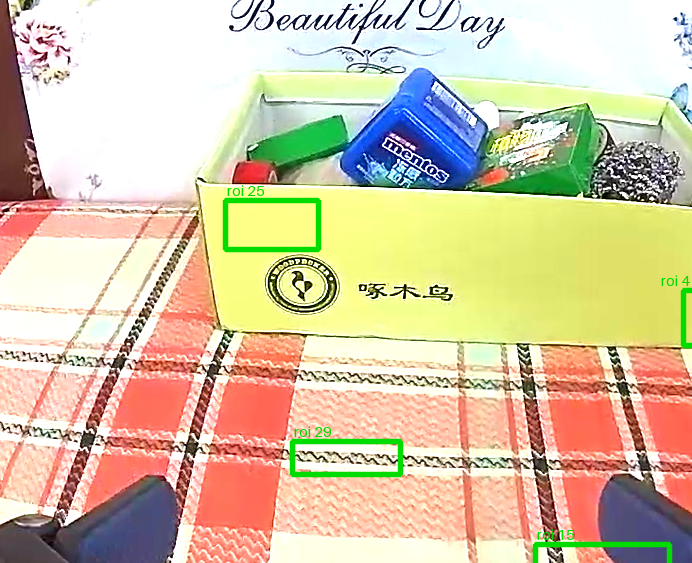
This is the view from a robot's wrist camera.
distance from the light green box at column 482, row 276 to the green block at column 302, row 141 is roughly 5.5 inches
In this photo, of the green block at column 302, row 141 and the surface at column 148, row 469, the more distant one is the green block at column 302, row 141.
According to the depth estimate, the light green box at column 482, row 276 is 13.2 inches from the camera.
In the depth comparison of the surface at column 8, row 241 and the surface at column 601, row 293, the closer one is the surface at column 601, row 293.
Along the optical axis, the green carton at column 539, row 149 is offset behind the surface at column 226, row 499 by 1.9 inches.
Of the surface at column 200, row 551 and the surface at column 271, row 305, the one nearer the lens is the surface at column 200, row 551.
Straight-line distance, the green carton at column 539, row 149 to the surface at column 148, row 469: 9.3 inches.
